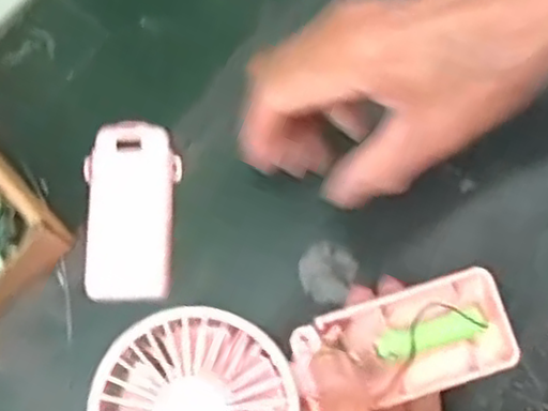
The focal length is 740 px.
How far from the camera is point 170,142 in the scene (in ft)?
1.353

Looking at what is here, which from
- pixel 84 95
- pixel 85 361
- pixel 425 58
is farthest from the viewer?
pixel 84 95

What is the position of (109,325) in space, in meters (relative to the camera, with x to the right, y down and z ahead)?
(-0.087, 0.064, 0.393)

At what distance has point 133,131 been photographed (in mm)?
409

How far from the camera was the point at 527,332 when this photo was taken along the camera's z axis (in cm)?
38.6

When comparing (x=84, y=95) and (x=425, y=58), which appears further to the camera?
(x=84, y=95)

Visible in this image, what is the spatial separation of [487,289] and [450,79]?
10.1 centimetres

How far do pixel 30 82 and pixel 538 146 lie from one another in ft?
0.966

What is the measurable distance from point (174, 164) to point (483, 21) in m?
0.188

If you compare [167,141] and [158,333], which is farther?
[167,141]

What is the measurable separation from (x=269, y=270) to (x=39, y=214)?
127 millimetres

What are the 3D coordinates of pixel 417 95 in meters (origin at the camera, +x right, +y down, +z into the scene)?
(0.058, -0.044, 0.298)

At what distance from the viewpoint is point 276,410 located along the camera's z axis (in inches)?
12.43

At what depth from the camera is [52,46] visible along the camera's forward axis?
0.437 m

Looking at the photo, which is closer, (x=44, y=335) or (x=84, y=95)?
(x=44, y=335)

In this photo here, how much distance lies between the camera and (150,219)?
15.73 inches

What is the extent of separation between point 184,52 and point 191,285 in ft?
0.457

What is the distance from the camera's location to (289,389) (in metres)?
0.313

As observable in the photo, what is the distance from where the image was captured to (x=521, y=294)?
392 millimetres

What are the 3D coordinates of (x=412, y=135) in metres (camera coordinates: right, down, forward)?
(0.058, -0.029, 0.308)

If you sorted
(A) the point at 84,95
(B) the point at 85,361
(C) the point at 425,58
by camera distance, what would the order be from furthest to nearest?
(A) the point at 84,95
(B) the point at 85,361
(C) the point at 425,58

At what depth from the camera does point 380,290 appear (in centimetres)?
34.3

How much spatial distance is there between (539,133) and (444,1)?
0.484ft
